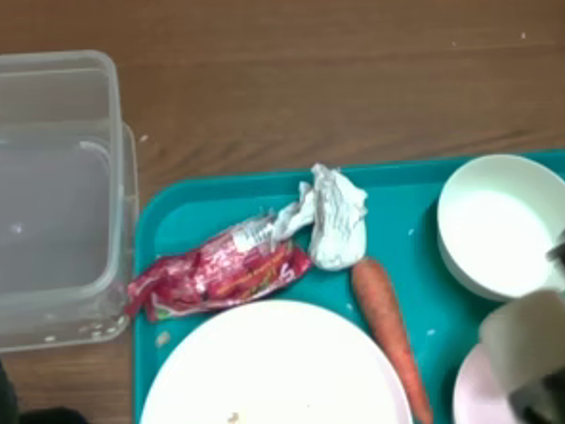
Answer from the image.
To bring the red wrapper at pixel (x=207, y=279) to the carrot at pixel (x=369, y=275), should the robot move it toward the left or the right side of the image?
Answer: right
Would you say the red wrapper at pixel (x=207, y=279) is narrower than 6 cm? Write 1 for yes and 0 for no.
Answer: 1
